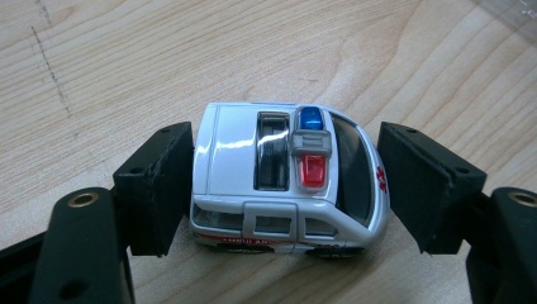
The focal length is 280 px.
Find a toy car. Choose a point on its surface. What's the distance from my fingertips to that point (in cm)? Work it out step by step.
Where the fingertips would meet: at (280, 139), depth ≈ 10.8 cm
Toy car: at (289, 186), depth ≈ 7.7 cm
Ahead = object depth - fingertip depth = 7.7 - 10.8 = -3.1 cm
Right of the fingertips ≈ 0.1 cm
Down from the fingertips ≈ 1.4 cm
Total distance = √(ahead² + right² + down²) = √((-3.1)² + 0.1² + 1.4²) = 3.4 cm
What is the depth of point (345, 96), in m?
0.12
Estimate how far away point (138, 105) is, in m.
0.12
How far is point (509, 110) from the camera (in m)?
0.12
